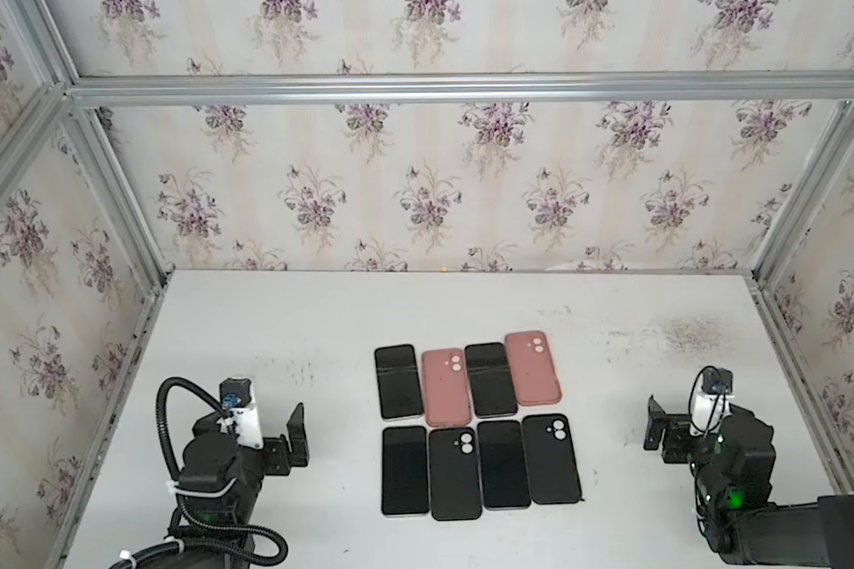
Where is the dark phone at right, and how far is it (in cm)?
(395, 366), 108.7 cm
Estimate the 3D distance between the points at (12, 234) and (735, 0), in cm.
106.7
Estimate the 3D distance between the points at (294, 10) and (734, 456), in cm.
85.6
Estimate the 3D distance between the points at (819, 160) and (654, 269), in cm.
33.2
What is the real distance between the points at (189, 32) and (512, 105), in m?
0.514
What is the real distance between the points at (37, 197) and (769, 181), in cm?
118.2
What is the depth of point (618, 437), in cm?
100.7
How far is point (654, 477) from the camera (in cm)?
97.2
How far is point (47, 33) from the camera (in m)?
0.886
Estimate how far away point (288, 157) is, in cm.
112.4
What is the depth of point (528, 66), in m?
1.015
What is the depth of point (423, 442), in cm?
98.8
